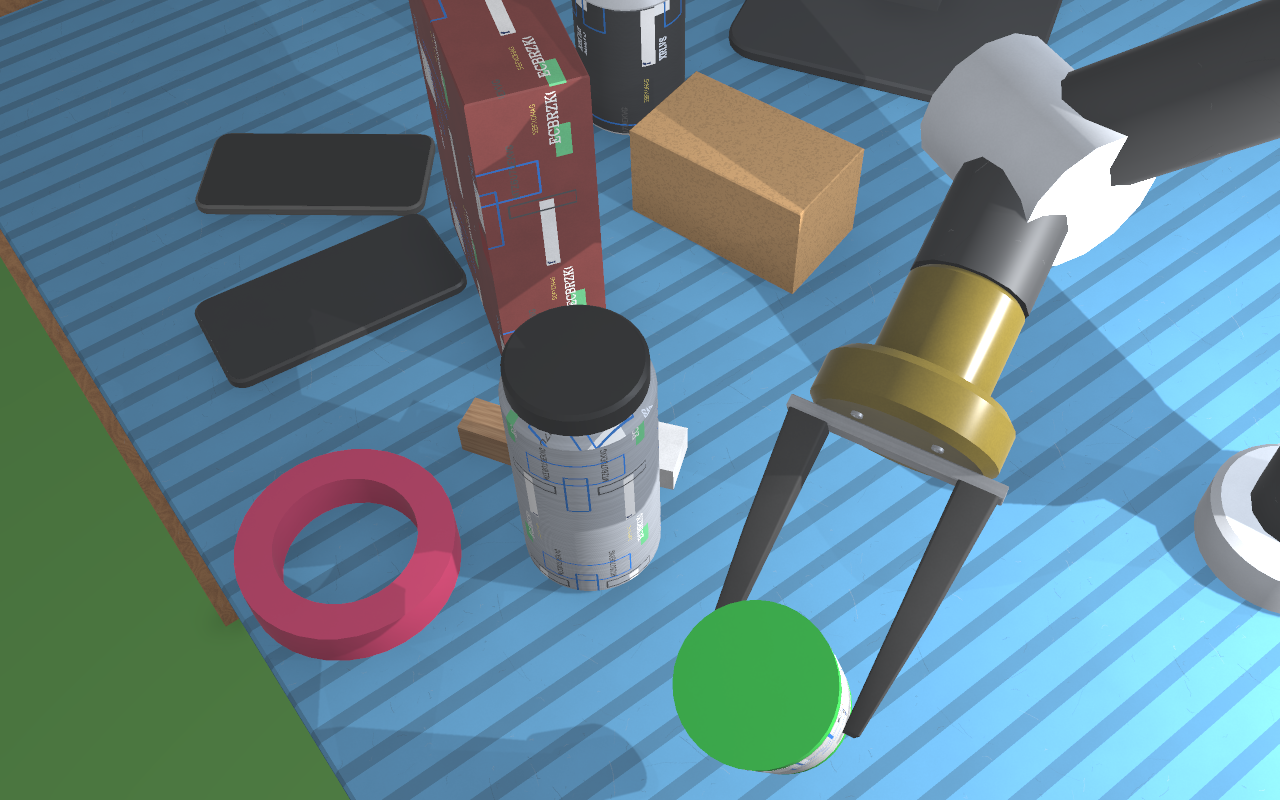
Q: farther from camera: the phone at [317, 174] or the surface at [736, 591]?
A: the phone at [317, 174]
Q: What's the range from the camera to the jar at [583, 444]? Report lengths in meters.
A: 0.569 m
Q: The surface at [499, 516] is how far from the camera? Report lengths in meters.
A: 0.707 m
Q: Find the distance between the surface at [26, 239] and the camera. Report lengths in meters.
A: 0.846 m
